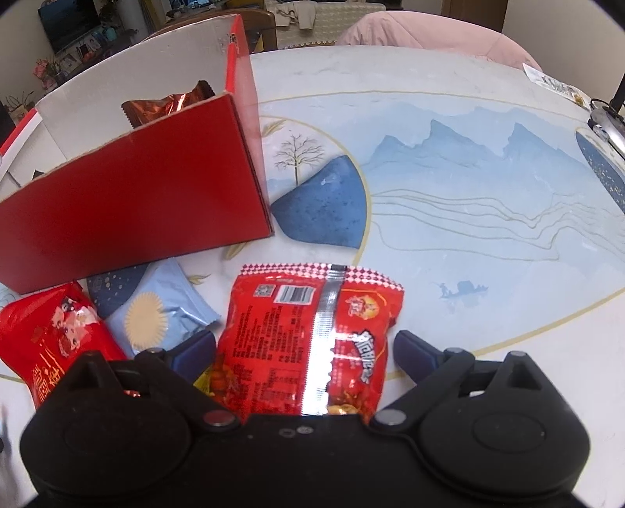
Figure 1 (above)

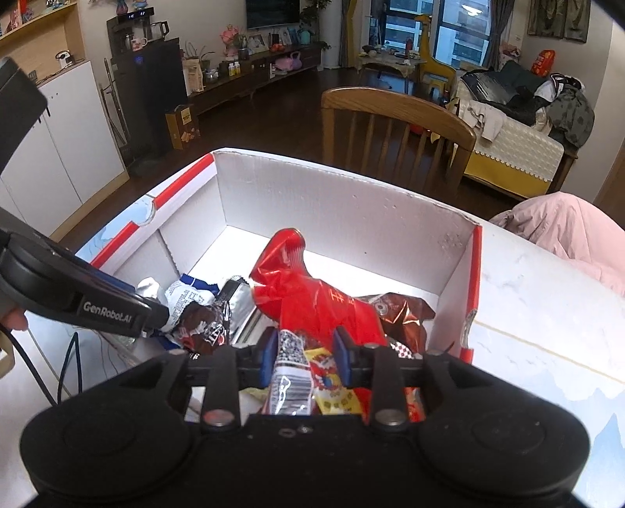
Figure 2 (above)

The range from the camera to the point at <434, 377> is 0.074 metres.
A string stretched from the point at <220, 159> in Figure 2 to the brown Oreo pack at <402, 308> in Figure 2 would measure 0.242 metres.
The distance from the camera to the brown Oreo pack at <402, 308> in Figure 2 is 0.229 metres.
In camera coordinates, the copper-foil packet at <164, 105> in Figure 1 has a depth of 0.191 metres.
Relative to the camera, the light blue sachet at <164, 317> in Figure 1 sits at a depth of 0.154 metres.
